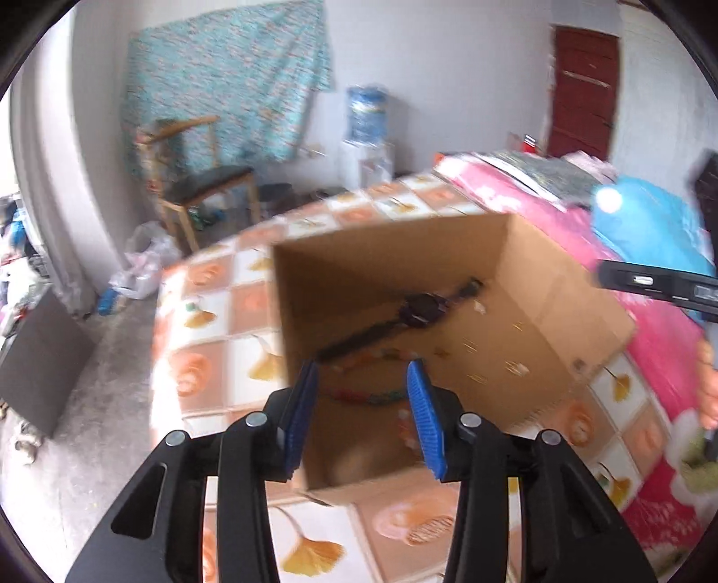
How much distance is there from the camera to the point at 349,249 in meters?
0.278

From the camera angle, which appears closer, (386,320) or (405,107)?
(386,320)

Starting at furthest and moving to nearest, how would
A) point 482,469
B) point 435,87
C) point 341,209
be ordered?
1. point 435,87
2. point 341,209
3. point 482,469

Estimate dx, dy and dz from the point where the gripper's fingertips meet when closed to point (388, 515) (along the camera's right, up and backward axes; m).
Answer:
(0.024, -0.136, -0.041)

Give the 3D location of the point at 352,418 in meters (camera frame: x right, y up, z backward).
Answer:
(-0.006, -0.105, -0.234)

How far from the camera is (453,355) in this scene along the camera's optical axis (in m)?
0.281

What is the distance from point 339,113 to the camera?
1.489 m

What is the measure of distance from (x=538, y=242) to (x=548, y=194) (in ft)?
1.404

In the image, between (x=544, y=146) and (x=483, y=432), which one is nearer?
(x=483, y=432)

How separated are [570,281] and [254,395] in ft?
1.161

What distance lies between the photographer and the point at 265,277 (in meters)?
0.393

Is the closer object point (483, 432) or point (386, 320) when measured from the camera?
point (483, 432)

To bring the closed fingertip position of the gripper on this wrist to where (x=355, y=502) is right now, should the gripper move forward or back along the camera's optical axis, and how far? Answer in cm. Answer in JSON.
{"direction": "forward", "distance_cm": 5.0}

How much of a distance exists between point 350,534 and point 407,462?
0.259 ft

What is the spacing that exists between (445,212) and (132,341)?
4.033ft

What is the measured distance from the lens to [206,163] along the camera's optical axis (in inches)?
53.42

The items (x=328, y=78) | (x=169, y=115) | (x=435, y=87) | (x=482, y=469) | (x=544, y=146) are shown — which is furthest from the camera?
(x=544, y=146)

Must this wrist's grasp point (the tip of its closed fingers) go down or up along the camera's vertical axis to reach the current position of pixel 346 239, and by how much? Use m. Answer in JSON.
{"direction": "up", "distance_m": 0.096}

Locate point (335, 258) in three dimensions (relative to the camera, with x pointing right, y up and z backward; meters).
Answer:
(-0.024, 0.043, -0.280)

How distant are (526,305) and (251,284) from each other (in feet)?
1.250

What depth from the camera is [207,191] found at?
0.960 meters

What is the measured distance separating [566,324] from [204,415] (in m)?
0.402

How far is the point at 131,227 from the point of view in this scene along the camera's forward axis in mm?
1122

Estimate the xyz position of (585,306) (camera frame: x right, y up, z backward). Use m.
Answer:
(0.236, -0.005, -0.218)

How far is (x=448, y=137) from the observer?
1.833m

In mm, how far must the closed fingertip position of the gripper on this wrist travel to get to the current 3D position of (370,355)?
155

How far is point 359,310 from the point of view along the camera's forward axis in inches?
13.10
